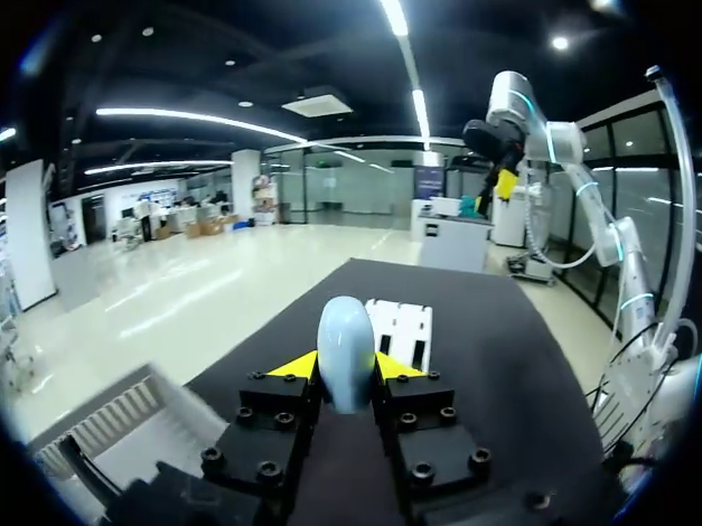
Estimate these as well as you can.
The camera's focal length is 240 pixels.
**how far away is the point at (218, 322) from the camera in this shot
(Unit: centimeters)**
about 175.1 centimeters

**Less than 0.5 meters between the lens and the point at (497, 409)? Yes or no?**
yes

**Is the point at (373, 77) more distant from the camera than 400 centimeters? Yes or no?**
no

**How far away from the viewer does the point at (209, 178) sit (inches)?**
about 214.3 inches

